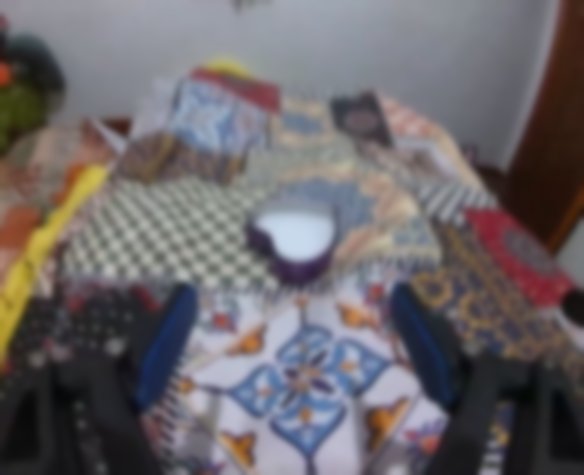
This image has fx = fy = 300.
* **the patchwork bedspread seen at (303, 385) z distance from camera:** 17.9 cm
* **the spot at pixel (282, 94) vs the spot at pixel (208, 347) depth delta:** 55.1 cm
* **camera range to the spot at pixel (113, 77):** 113.2 cm
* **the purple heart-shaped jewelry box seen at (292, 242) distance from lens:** 29.5 cm
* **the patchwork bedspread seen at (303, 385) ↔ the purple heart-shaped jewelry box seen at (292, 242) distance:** 14.8 cm
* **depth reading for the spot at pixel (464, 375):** 6.4 cm
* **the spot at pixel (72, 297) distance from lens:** 24.6 cm
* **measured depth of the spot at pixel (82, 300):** 24.5 cm
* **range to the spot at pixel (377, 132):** 68.9 cm
